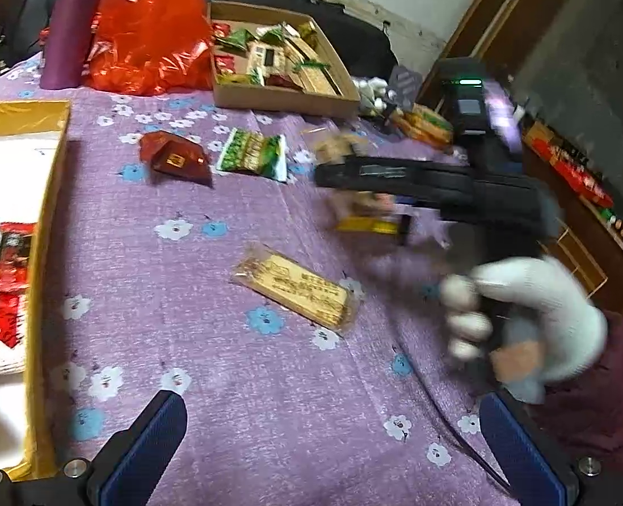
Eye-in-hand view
Query: Which one is more in the foreground, the red bag near 151,20 or the spot at pixel 308,22? Tell me briefly.
Result: The red bag near 151,20 is closer to the camera.
Query: Could you estimate how far the spot at pixel 193,330 is from the camera? Use centimeters. Tell me briefly.
Result: 19.7cm, roughly.
Query: Which is nearer to the camera, would you say: the spot at pixel 252,154 or the spot at pixel 518,275? Tell me briefly.
Result: The spot at pixel 518,275 is nearer.
Query: Report the depth value at the spot at pixel 461,346. Use centimeters. Tell me briefly.
Result: Around 20.1cm.
Query: distance camera the spot at pixel 348,32
Use centimeters. Tell me briefly.
Result: It's about 140.9cm away.
